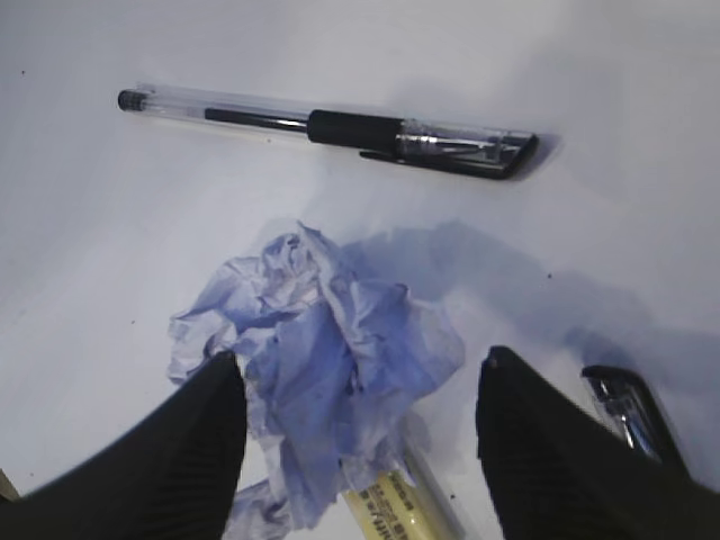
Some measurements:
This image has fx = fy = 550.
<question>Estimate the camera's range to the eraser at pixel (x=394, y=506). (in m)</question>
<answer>0.160</answer>
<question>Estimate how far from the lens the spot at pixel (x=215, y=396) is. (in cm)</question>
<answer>9.7</answer>
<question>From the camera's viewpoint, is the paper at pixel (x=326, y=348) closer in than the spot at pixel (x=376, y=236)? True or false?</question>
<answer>True</answer>
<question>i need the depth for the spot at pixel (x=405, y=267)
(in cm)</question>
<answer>17.0</answer>
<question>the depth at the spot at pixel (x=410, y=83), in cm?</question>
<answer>16.7</answer>
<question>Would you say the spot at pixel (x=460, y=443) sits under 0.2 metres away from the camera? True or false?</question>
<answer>True</answer>
